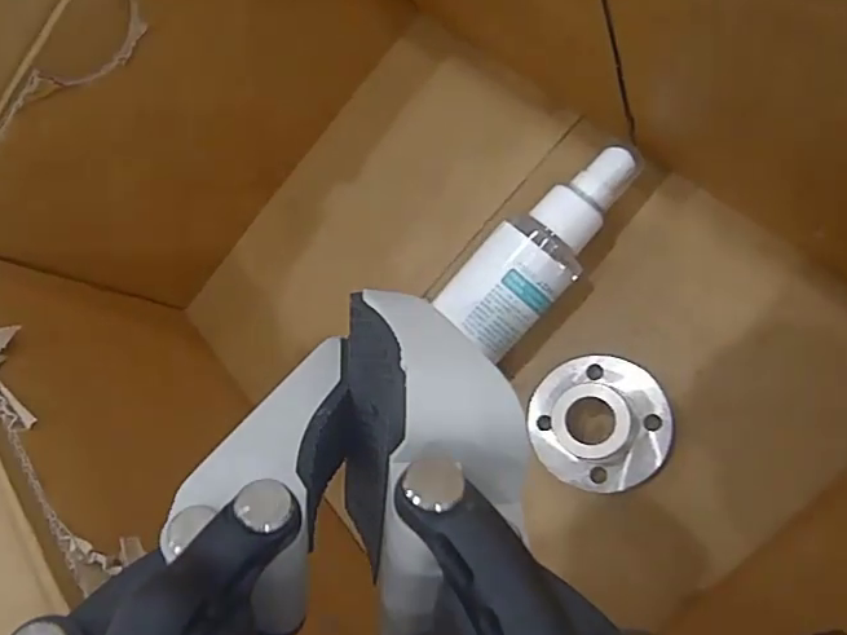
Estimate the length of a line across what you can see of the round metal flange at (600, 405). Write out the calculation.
True span ≈ 5.6 cm
Opposite edges: (600, 355), (600, 492)
Span in the image = 492 − 355 = 137 px
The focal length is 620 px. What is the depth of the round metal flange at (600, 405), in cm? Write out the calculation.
Depth = focal length × true span / span in the image = 620 × 5.6 / 137 = 25.3 cm
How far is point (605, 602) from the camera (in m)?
0.245
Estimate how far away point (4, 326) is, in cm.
24.3
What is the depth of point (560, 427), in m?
0.252
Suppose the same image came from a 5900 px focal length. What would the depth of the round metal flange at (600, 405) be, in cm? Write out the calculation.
Depth = focal length × true span / span in the image = 5900 × 5.6 / 137 = 241.2 cm
